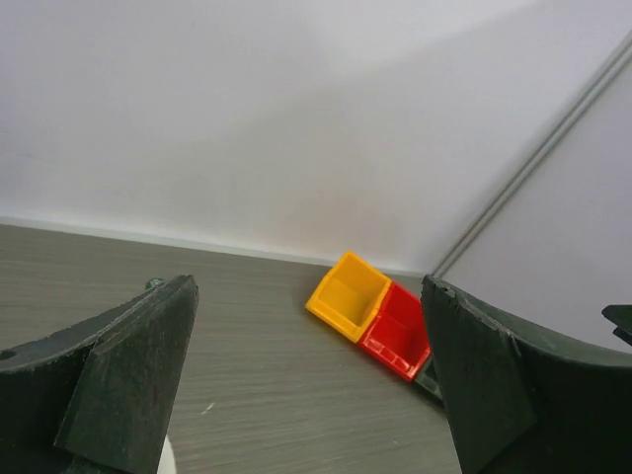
Prompt: Distance of point <563, 365> relative to point <151, 52> in centimetres?
Response: Approx. 63.1 cm

Prompt: Distance of point <438, 459> relative to point <52, 356> in centimetres?
Response: Approx. 70.9 cm

Prompt: Distance of point <598, 326> relative to point <478, 55> in centimetres?
Response: Approx. 58.4 cm

Prompt: Guess how far point <478, 55> is from the lens. Give it in centimetres.
Response: Approx. 72.2 cm

